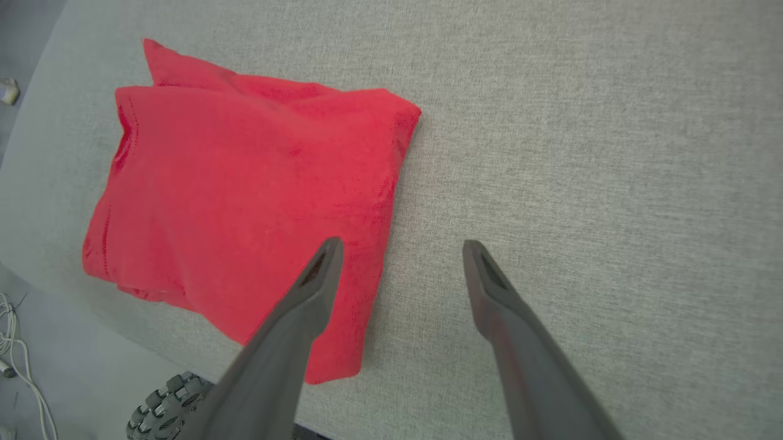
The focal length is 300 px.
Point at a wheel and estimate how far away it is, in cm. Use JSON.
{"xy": [164, 399], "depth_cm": 44.3}
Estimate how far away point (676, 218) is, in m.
0.131
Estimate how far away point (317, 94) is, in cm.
18.7
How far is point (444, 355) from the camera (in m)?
0.159
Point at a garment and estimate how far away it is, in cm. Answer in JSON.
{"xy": [244, 189], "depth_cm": 17.2}
